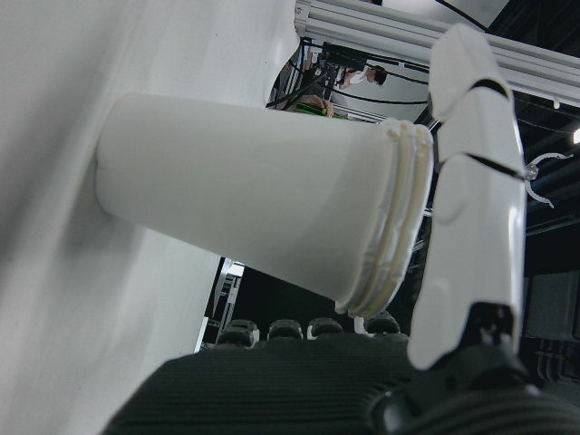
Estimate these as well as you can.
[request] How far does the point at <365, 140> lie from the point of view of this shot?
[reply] That's 147 mm.
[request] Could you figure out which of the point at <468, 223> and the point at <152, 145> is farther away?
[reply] The point at <152, 145>, by depth.
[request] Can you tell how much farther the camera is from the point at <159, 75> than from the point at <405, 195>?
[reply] I'd say 56 mm.
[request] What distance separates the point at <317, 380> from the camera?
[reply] About 88 mm.
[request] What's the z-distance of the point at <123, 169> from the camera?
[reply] Somewhere near 155 mm.
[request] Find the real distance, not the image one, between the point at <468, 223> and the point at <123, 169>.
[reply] ~124 mm
